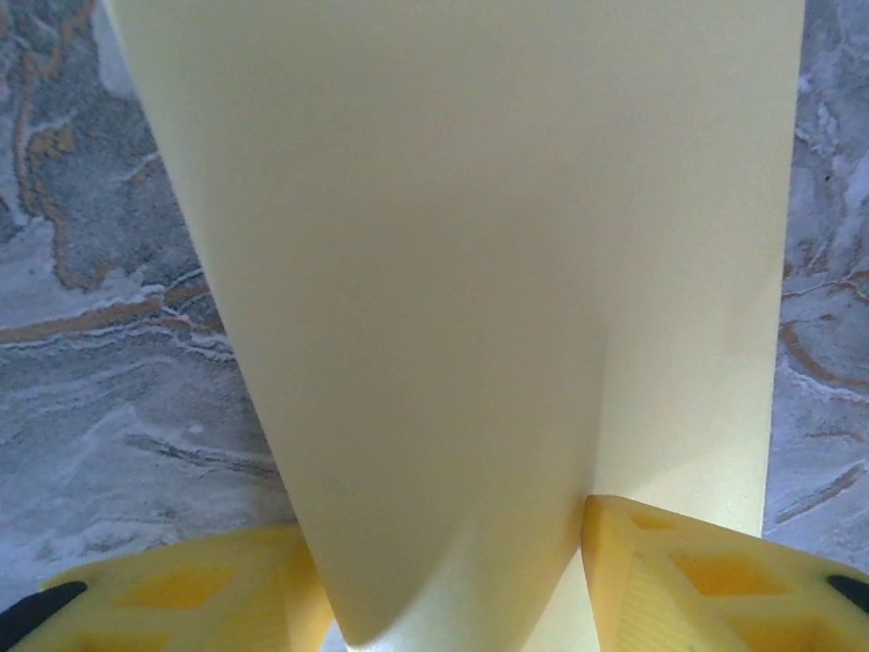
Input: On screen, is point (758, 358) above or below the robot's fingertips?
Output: Above.
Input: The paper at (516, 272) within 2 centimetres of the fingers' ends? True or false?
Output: False.
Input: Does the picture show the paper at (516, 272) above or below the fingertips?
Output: Above.
